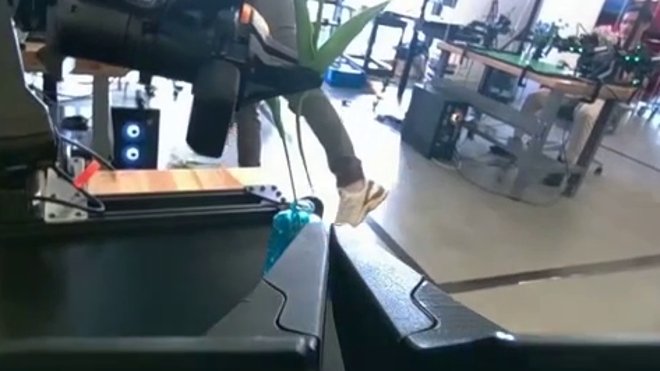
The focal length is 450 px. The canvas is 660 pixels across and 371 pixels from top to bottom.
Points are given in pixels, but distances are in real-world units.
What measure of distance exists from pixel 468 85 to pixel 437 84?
0.253 m

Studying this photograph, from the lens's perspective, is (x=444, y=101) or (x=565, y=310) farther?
(x=444, y=101)

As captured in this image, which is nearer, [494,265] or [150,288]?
[150,288]

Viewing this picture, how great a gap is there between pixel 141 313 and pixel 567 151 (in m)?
3.406

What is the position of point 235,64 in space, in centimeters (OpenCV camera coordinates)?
(-7.1, -9.1, 33.2)

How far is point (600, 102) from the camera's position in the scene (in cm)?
313.1

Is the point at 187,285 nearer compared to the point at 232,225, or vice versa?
the point at 187,285

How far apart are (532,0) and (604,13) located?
721 mm

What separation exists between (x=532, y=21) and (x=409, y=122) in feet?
3.987

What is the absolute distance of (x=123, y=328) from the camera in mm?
447

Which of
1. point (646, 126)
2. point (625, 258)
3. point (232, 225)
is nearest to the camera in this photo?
point (232, 225)

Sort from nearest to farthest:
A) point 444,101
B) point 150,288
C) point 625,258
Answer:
point 150,288
point 625,258
point 444,101

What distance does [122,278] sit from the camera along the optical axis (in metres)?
0.515

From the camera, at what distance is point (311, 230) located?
0.326 ft

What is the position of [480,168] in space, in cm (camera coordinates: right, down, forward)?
(113.3, -13.8, 353.4)

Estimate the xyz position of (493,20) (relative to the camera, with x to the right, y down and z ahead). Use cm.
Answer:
(129.6, -132.5, 367.2)

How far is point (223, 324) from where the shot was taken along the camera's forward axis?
0.203 feet

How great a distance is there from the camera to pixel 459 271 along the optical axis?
2248 millimetres

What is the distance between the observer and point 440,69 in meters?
3.820

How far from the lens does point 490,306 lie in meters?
2.045

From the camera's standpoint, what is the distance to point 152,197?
0.652m

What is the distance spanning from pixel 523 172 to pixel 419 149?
792mm

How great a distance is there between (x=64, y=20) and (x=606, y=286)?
2673 millimetres
